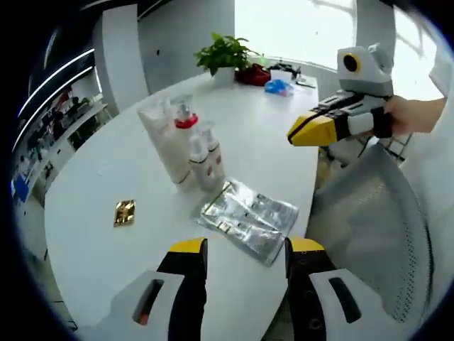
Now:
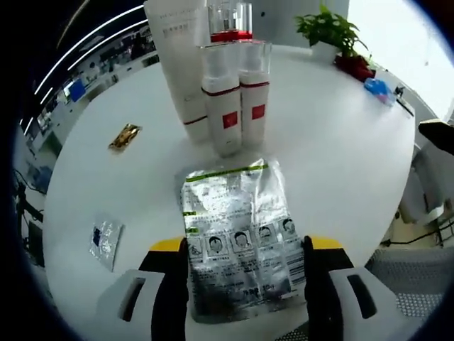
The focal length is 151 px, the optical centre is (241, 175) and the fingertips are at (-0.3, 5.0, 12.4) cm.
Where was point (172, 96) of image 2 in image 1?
[167, 170]
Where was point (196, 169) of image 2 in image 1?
[203, 205]
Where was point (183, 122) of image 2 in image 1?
[177, 183]
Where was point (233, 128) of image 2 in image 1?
[211, 174]
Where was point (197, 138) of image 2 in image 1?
[186, 188]
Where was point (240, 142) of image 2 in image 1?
[215, 179]
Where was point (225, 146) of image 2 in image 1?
[211, 185]
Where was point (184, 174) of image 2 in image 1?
[197, 211]
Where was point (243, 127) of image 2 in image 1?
[214, 171]
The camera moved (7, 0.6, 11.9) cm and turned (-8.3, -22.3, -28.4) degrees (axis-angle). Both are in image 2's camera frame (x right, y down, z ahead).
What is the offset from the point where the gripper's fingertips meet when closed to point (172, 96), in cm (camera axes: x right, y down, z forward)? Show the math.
Same point in image 1: (167, 170)
Lens distortion: too large to triangulate
Depth by eye ≈ 13.4 cm
Right of the camera ≈ -7.5 cm
Down from the camera ≈ -8.4 cm
From the fingertips = (right, down, depth) - fingertips = (-7.5, -8.4, 13.4) - (-0.3, 5.0, 12.4) = (-7.2, -13.4, 1.0) cm
Between the fingers? no
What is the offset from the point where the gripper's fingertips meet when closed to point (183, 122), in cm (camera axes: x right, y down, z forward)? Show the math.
Same point in image 1: (177, 183)
Lens distortion: small
Without the rotation = (177, 183) rotated by (8.3, 22.3, 28.4) degrees = (245, 146)
Shift in x = 245 - 183 = 62 px
Pixels from centre = 245 - 241 = 4 px
Depth = (focal length × move right - pixels from centre × move ahead) / shift = (151 × 7 - 4 × 11.9) / 62 = (1057 - 47.6) / 62 = 1009.4 / 62 = 16.3 cm
Right of the camera ≈ -7.0 cm
Down from the camera ≈ -6.3 cm
From the fingertips = (right, down, depth) - fingertips = (-7.0, -6.3, 16.3) - (-0.3, 5.0, 12.4) = (-6.7, -11.3, 3.9) cm
Between the fingers? no
